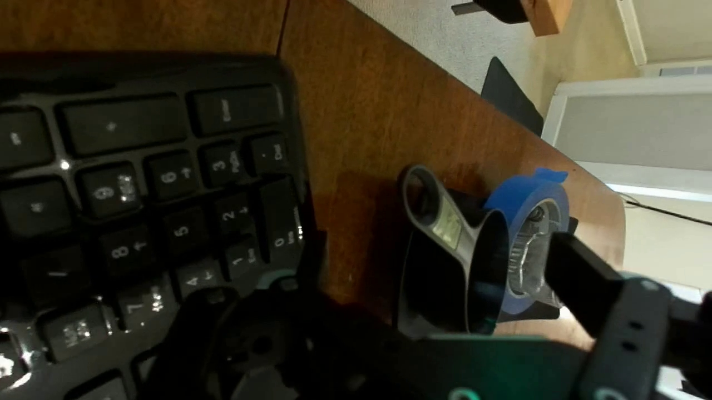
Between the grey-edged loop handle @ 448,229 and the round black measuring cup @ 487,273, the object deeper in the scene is the round black measuring cup.
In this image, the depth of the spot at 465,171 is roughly 30.6 cm.
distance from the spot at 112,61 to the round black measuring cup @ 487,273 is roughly 23.7 cm
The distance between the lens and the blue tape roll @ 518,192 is 29.4 cm.
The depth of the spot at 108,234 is 12.3 cm.
